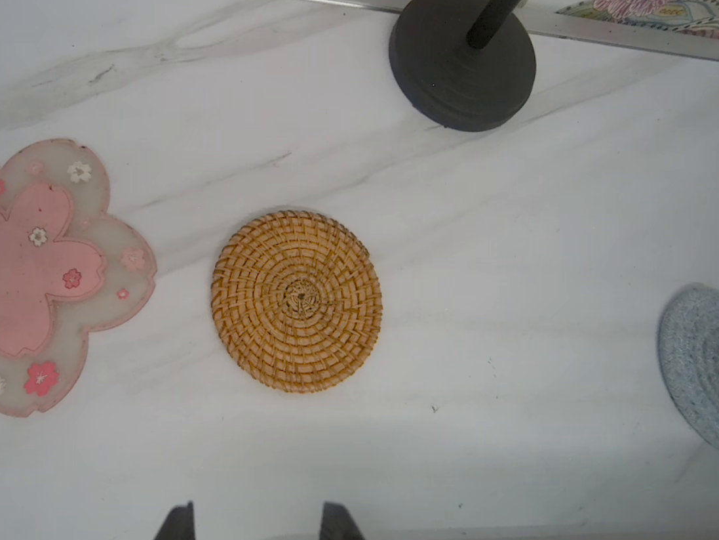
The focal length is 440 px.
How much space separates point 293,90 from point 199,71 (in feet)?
0.22

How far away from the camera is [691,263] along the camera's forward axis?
0.39 metres

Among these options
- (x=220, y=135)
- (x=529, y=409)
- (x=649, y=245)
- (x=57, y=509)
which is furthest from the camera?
(x=649, y=245)

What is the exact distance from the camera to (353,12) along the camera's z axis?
0.35m

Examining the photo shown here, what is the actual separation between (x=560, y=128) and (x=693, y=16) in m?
0.20

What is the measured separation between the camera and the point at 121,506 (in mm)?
209

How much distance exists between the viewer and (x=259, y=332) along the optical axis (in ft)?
0.84

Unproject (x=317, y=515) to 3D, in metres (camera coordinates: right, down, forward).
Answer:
(-0.025, 0.128, 0.246)

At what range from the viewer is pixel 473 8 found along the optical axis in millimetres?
366

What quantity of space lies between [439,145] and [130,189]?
8.64 inches

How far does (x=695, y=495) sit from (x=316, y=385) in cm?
25.5

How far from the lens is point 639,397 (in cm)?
34.1

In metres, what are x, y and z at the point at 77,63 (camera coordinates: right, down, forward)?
(-0.189, -0.131, 0.265)

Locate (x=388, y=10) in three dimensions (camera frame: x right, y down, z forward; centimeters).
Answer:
(1.8, -19.6, 37.8)

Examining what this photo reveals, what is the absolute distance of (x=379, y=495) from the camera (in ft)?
0.86

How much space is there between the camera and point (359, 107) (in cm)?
33.1

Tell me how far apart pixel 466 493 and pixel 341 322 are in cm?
11.9

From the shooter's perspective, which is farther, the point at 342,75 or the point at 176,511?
the point at 342,75

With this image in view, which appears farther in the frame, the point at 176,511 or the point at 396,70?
the point at 396,70

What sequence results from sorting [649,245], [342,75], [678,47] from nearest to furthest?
[342,75] → [649,245] → [678,47]

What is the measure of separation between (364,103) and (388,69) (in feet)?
0.12

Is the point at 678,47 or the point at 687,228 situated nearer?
the point at 687,228

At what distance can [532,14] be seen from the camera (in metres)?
0.44
